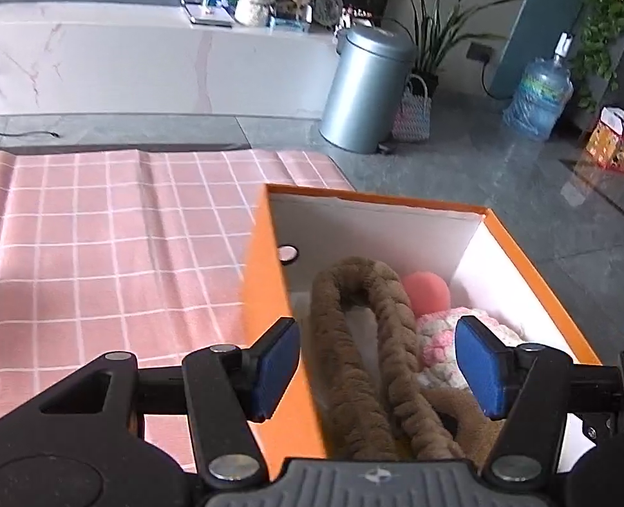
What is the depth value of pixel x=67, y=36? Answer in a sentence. The distance from the camera to pixel x=67, y=36 is 118.4 centimetres.
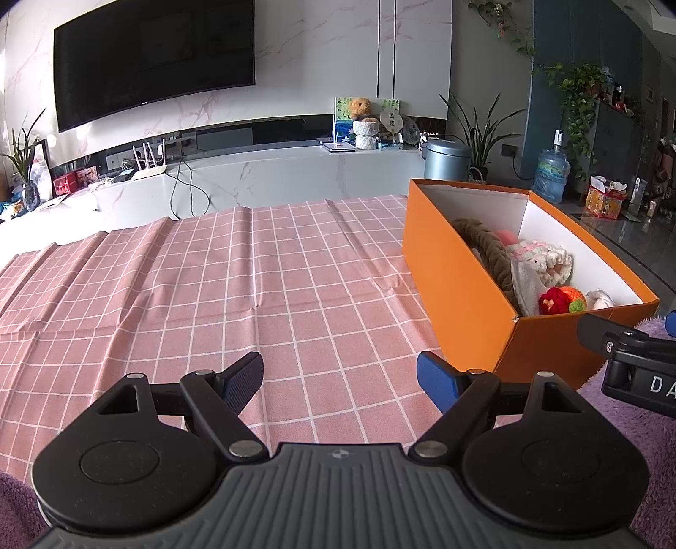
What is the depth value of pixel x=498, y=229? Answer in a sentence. The distance from the camera to pixel x=498, y=229 is 46.0 centimetres.
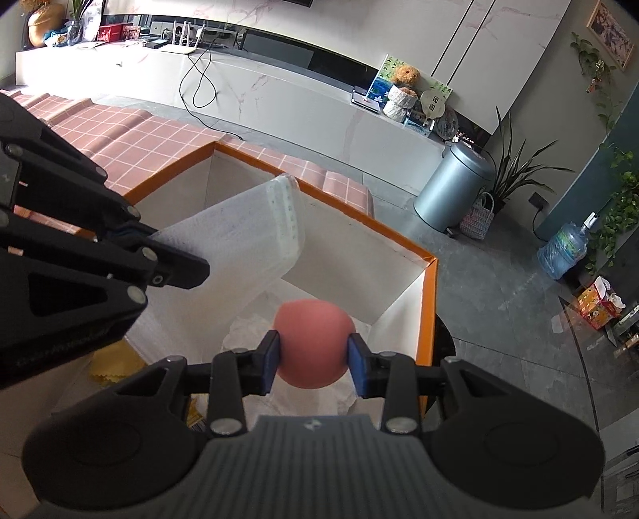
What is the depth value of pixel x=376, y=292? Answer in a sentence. The distance from the camera to pixel x=376, y=292 is 27.3 centimetres.
